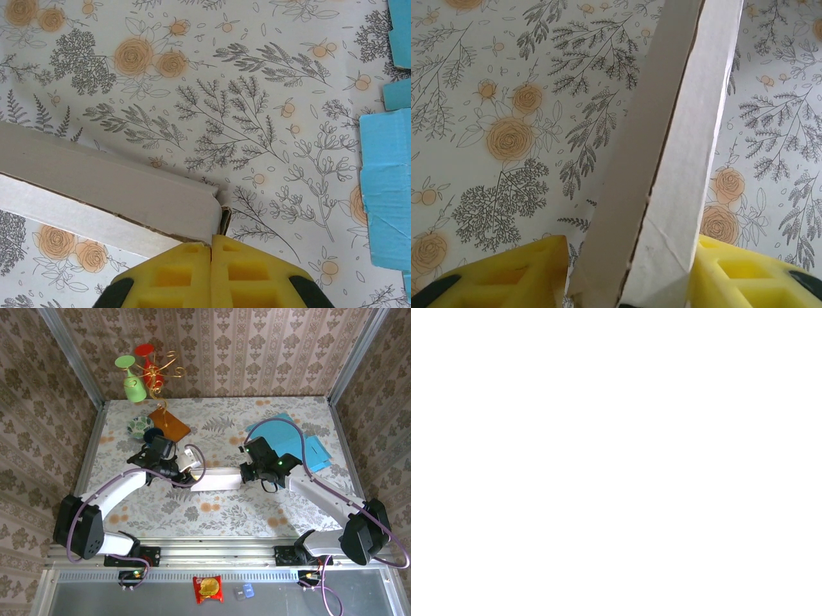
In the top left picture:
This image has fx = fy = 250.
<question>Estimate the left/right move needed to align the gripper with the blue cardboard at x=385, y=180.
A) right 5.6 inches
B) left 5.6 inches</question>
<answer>A</answer>
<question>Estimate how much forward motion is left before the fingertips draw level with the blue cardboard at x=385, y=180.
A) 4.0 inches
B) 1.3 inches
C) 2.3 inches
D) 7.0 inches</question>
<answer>A</answer>
